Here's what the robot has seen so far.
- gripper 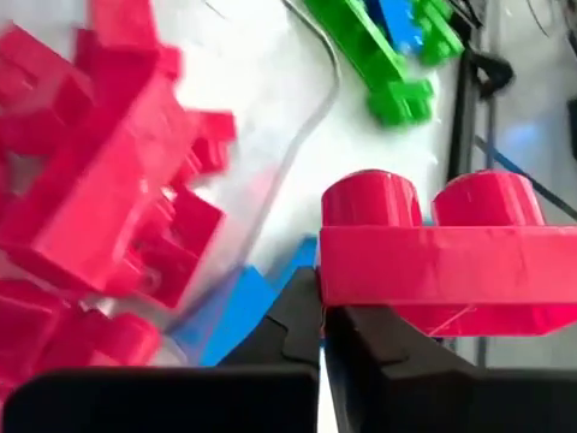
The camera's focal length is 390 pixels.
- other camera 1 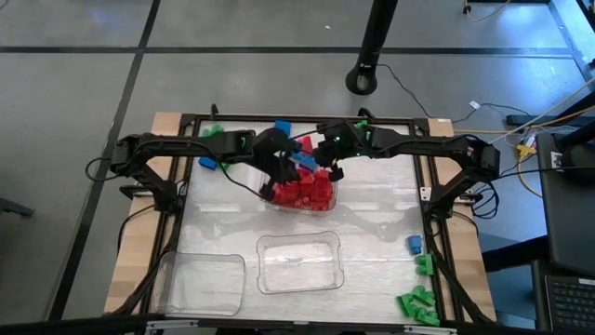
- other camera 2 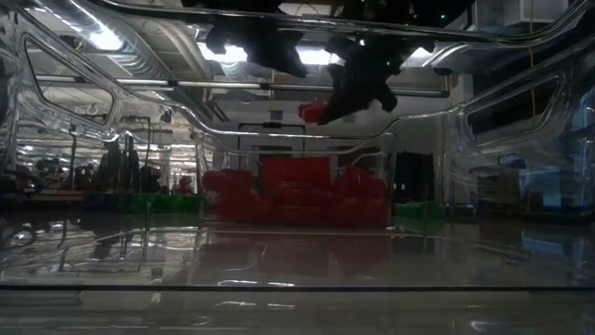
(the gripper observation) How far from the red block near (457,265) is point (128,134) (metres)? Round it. The distance is about 0.15 m.
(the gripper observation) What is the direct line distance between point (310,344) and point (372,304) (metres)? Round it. They're about 0.02 m apart.
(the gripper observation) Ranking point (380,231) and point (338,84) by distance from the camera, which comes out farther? Point (338,84) is further.
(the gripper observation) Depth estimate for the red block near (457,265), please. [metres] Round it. 0.09 m from the camera.
